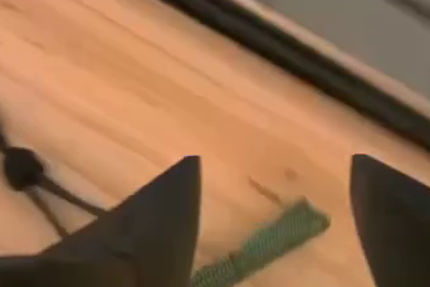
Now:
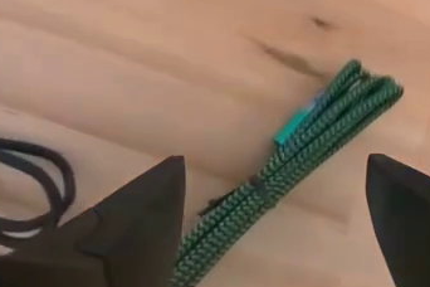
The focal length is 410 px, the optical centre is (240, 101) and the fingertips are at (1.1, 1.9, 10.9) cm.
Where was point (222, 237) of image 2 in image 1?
out of view
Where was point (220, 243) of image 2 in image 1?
out of view
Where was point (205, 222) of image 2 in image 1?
[198, 279]
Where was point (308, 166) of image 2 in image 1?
[265, 257]
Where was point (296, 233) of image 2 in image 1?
out of view
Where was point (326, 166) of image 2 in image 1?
[277, 263]
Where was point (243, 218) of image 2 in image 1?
[221, 280]
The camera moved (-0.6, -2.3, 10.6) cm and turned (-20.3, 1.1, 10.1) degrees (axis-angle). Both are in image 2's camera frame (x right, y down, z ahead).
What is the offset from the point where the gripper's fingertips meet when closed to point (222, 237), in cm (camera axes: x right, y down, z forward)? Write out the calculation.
In image 1: out of view, so can't triangulate
Estimated depth ≈ 13.7 cm
Right of the camera = (x - centre x) · depth / focal length = (222 - 240) · 13.7 / 410 = -0.6 cm
Down from the camera = (y - centre y) · depth / focal length = (237 - 101) · 13.7 / 410 = 4.5 cm
From the fingertips = (right, down, depth) - fingertips = (-0.6, 4.5, 13.7) - (1.1, 1.9, 10.9) = (-1.7, 2.6, 2.8) cm
Would closing now pinch that exact spot? no
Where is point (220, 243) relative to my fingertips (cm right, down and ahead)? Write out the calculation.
In image 1: out of view, so can't triangulate
Estimated depth ≈ 13.7 cm
Right of the camera = (x - centre x) · depth / focal length = (220 - 240) · 13.7 / 410 = -0.7 cm
Down from the camera = (y - centre y) · depth / focal length = (243 - 101) · 13.7 / 410 = 4.7 cm
From the fingertips = (right, down, depth) - fingertips = (-0.7, 4.7, 13.7) - (1.1, 1.9, 10.9) = (-1.8, 2.8, 2.8) cm
Would closing now pinch that exact spot? no
